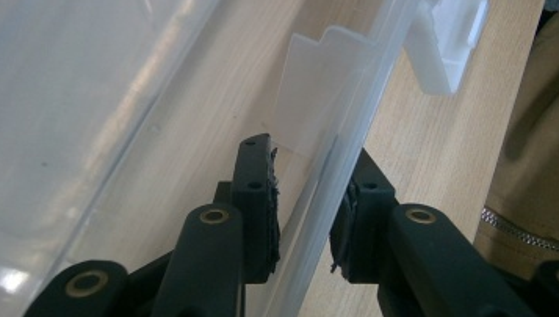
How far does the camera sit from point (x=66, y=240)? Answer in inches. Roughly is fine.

The depth is 6 inches.

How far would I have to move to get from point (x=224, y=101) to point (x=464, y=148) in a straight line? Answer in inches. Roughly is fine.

Estimated: 5 inches.

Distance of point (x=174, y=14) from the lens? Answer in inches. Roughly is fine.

About 7 inches from the camera.

